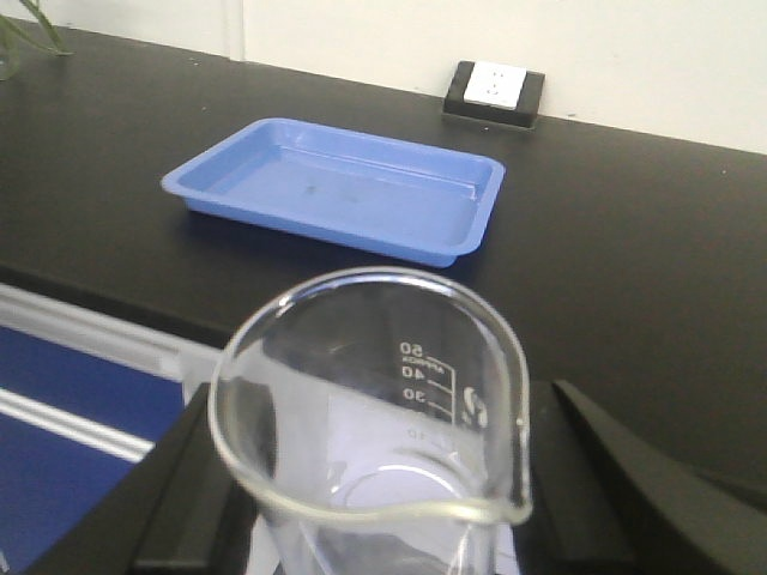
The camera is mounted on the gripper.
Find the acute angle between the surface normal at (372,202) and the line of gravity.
~1 degree
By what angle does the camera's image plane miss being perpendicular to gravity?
~56 degrees
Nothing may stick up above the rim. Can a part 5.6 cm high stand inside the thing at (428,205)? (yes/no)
no
